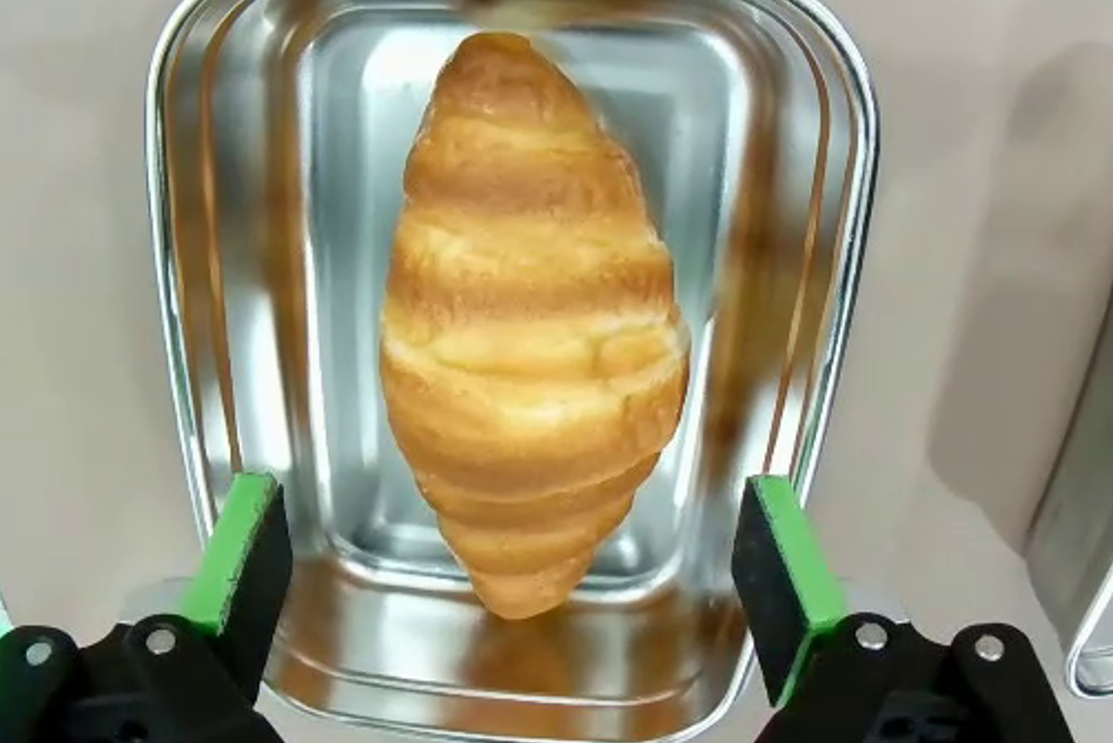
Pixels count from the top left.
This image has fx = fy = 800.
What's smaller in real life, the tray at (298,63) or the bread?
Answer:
bread
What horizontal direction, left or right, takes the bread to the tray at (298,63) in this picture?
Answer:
left
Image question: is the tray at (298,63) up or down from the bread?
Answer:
up
